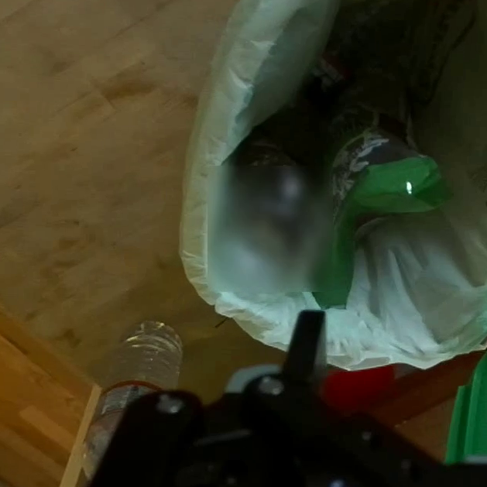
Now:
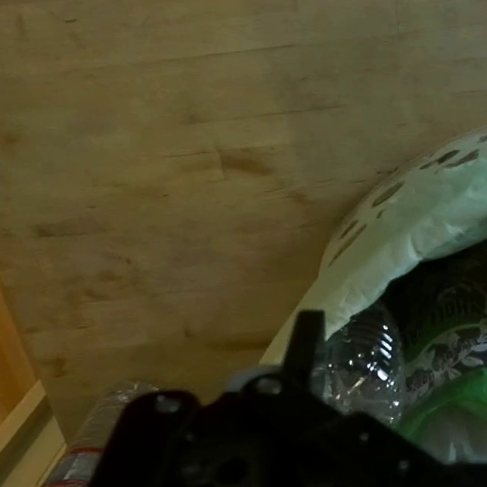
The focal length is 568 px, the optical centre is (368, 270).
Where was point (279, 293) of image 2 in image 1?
hidden
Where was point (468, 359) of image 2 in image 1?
[356, 166]
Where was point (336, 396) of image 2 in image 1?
[250, 242]
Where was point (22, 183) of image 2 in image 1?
out of view
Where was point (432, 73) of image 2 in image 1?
out of view
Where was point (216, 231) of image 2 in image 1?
[135, 162]
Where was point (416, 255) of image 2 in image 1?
[245, 83]
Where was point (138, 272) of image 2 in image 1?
[90, 228]
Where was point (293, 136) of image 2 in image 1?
[155, 42]
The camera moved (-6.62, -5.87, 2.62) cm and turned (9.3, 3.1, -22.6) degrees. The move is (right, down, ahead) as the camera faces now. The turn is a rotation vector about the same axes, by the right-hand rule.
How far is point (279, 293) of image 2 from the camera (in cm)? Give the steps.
In image 1: hidden, so can't triangulate
Depth by eye: about 49.7 cm
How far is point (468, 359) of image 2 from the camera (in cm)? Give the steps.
In image 1: (356, 166)
Lens distortion: small
Corrected for the turn = (356, 166) rotated by (-9.3, -3.1, 22.6) degrees = (349, 254)
Disparity in x = 349 - 468 = -119 px
Pixels from centre = 349 - 368 = -19 px
Depth = (focal length * move right - pixels from centre * move ahead) / disparity = (568 * (-6.62) - (-19) * 2.62) / (-119) = (-3760.16 - (-49.78)) / (-119) = -3710.38 / (-119) = 31.2 cm
